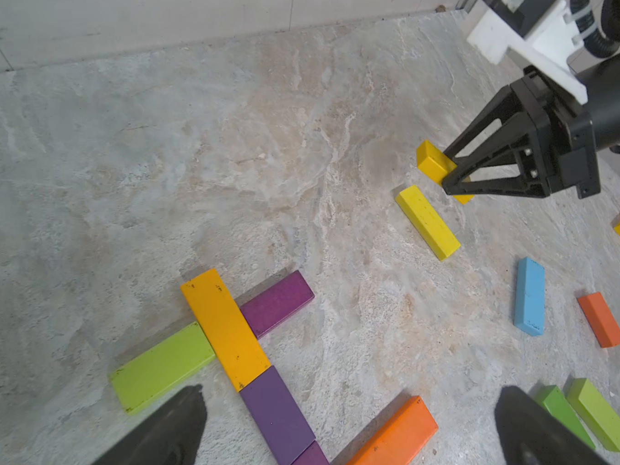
The fingertips would draw level with the purple block at pixel [272, 406] after a forward move of 8.2 centimeters.
I need to move sideways to line up with the purple block at pixel [272, 406], and the move is 5.9 centimeters to the left.
